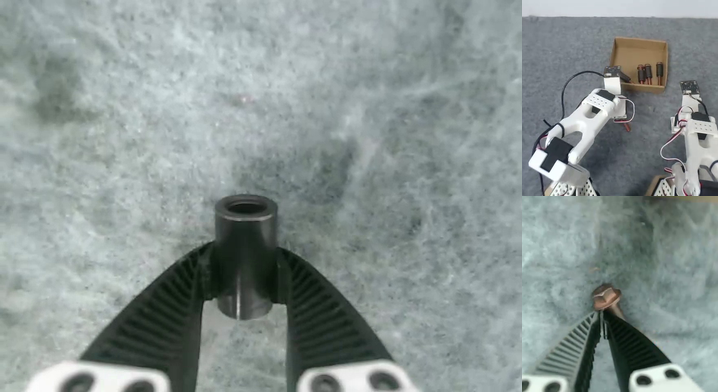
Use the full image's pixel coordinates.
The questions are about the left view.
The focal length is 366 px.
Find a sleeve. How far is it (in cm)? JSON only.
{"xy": [244, 228], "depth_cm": 10.7}
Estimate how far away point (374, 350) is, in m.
0.08
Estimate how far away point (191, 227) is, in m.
0.13
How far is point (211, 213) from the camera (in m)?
0.13
